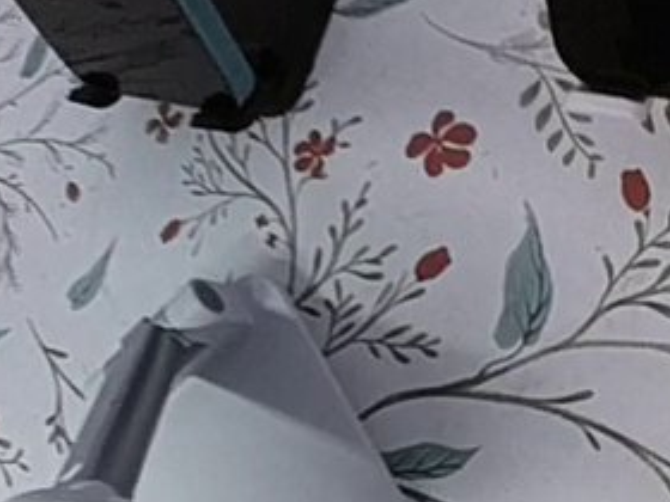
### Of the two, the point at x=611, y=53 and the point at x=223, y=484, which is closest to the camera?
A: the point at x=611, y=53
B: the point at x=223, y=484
A

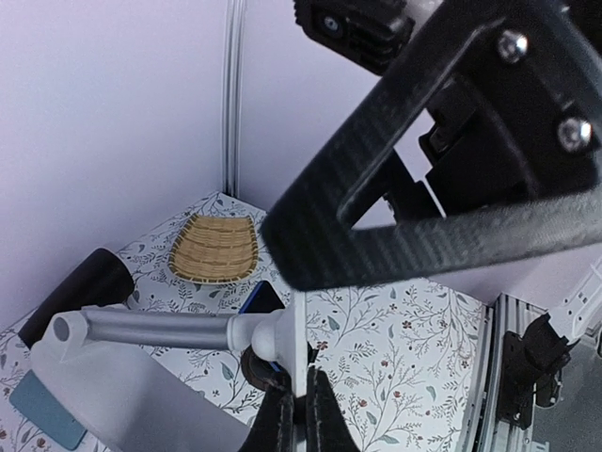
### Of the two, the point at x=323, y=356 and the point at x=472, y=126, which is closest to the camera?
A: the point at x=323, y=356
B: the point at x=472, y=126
B

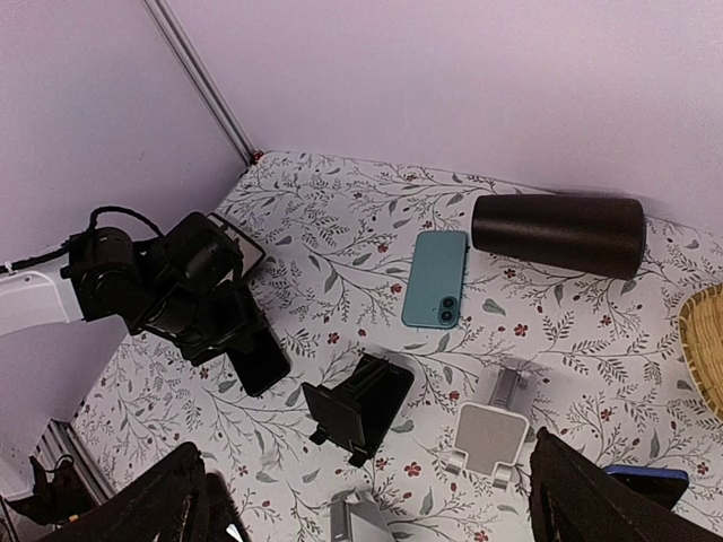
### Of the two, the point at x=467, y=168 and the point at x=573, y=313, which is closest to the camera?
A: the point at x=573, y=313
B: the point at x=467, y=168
A

